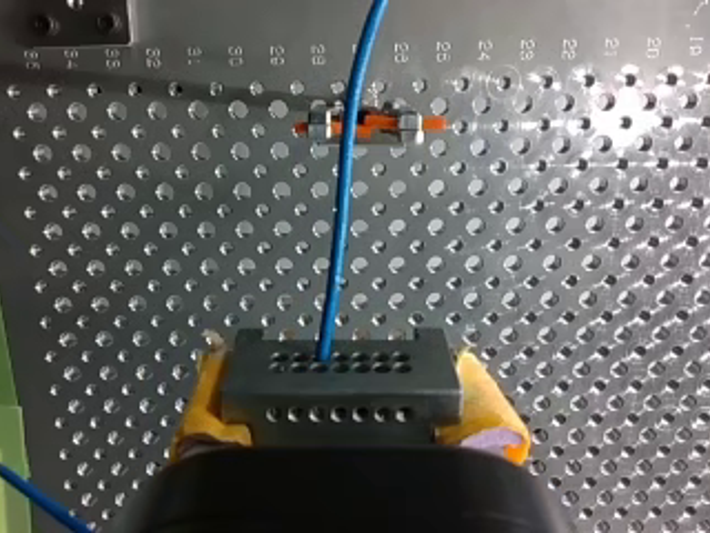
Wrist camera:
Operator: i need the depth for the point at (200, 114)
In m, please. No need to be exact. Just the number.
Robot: 0.33
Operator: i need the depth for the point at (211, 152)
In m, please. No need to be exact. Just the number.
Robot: 0.34
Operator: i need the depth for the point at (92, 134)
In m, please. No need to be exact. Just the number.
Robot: 0.33
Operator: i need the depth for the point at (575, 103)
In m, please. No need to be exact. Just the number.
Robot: 0.33
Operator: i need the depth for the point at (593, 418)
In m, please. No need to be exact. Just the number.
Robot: 0.38
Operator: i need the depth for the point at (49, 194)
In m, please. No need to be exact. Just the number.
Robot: 0.34
